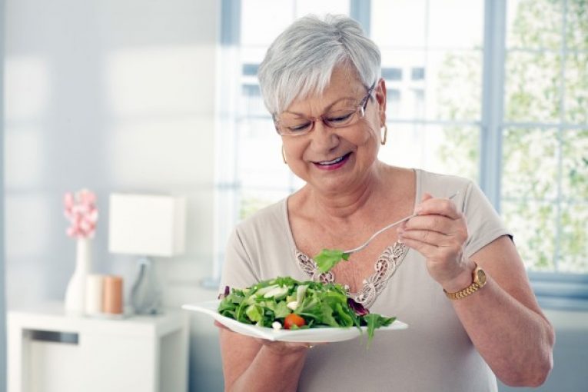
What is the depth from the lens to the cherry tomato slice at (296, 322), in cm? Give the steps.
Edge pixels: (283, 322), (305, 322)
Real size across the view ≈ 3.9 cm
Size in the image = 305 - 283 = 22 px
Focal length ≈ 890 px
Depth = focal length * real size / size in the image = 890 * 3.9 / 22 = 157.8 cm
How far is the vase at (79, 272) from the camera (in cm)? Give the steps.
Edge pixels: (86, 238), (73, 314)
Real size across the view ≈ 37.9 cm
Size in the image = sqrt((86 - 73)^2 + (314 - 238)^2) = 77 px
Depth = focal length * real size / size in the image = 890 * 37.9 / 77 = 438.1 cm
